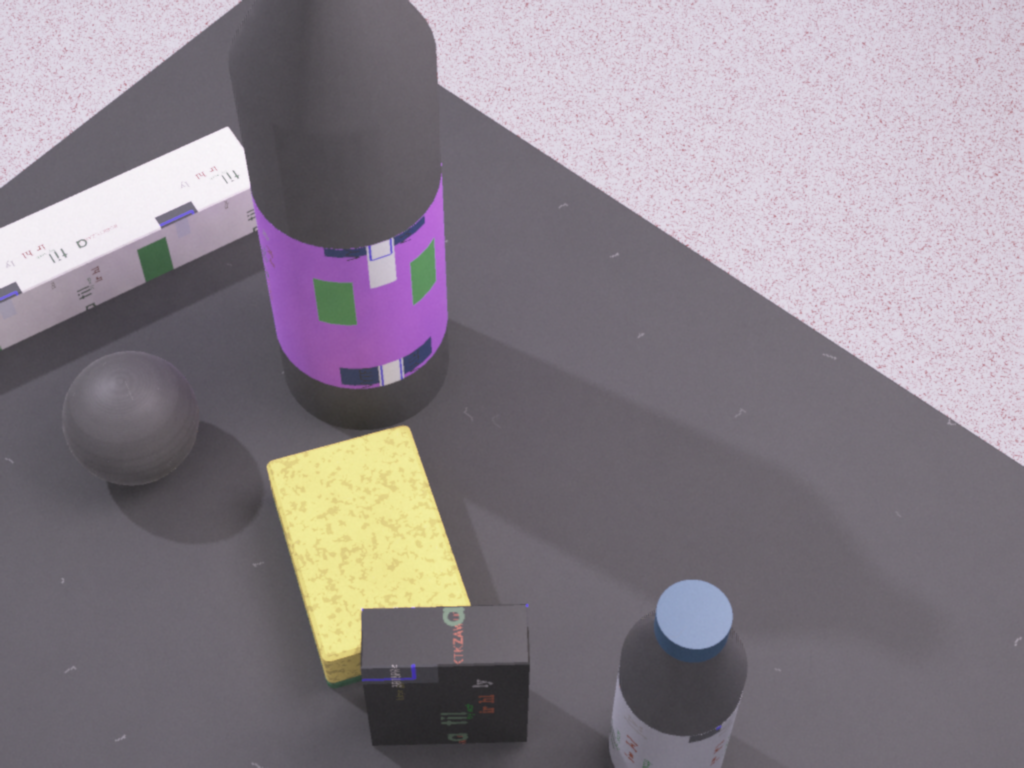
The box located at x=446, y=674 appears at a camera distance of 77 cm.
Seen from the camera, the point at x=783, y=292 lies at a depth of 196 cm.
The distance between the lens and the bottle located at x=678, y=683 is 72 cm.
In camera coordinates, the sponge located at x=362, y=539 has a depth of 86 cm.
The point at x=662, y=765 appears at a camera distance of 78 cm.
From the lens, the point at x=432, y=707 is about 80 cm away.
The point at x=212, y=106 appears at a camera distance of 105 cm.
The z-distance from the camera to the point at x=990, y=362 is 192 cm.
